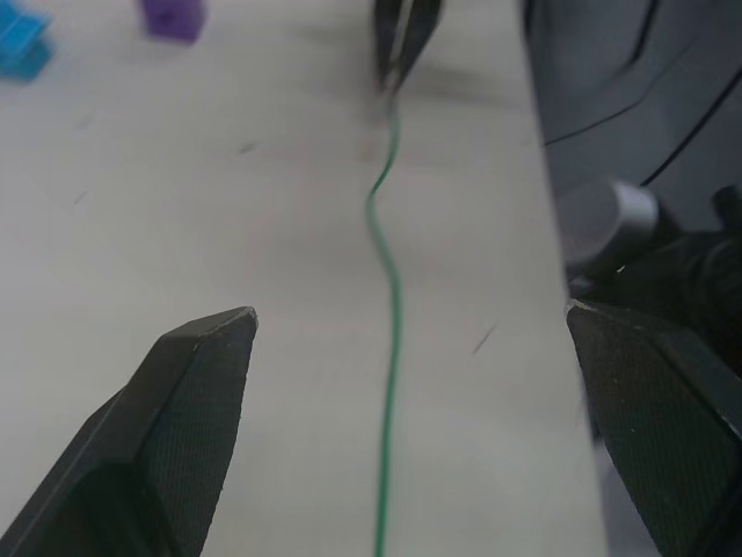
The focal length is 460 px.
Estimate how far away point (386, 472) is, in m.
0.164
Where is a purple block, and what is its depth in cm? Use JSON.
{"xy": [179, 20], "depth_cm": 26.3}
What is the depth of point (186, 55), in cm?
27.4
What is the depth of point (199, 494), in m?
0.069
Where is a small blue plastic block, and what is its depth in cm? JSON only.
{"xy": [24, 46], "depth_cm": 24.1}
